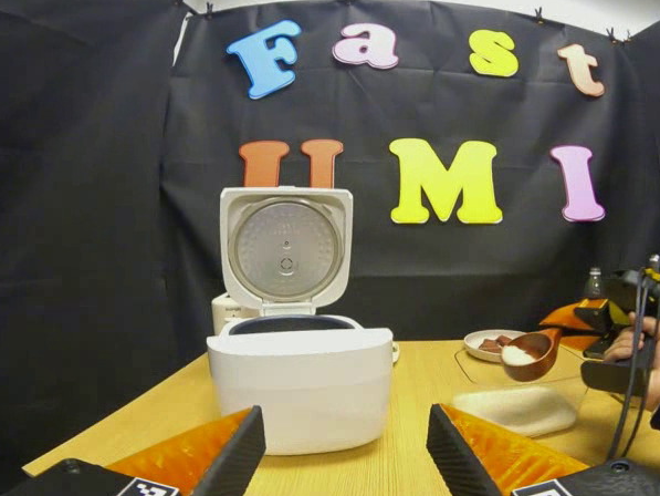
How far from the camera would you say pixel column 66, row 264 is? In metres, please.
0.698 m
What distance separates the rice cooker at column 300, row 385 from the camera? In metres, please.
0.344 m
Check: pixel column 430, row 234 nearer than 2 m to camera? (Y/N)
Y
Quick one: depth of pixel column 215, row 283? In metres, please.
1.022 m
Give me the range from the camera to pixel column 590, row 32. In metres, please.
0.897 m
